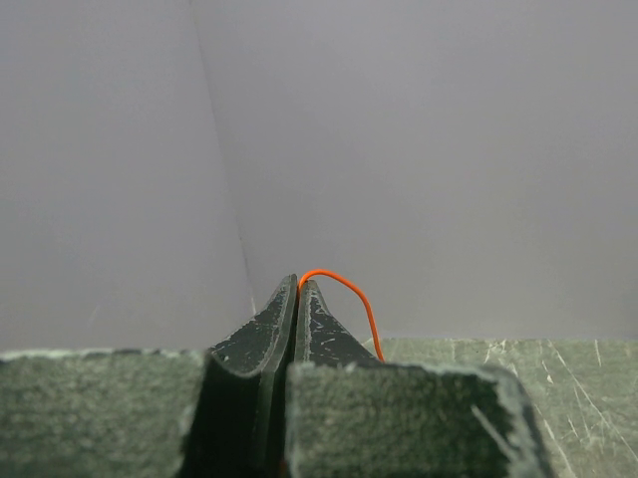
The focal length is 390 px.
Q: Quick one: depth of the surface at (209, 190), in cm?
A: 53.5cm
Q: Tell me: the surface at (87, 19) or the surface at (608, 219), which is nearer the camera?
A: the surface at (87, 19)
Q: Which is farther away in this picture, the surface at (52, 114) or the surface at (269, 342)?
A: the surface at (52, 114)
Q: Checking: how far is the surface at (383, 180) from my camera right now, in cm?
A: 59.0cm
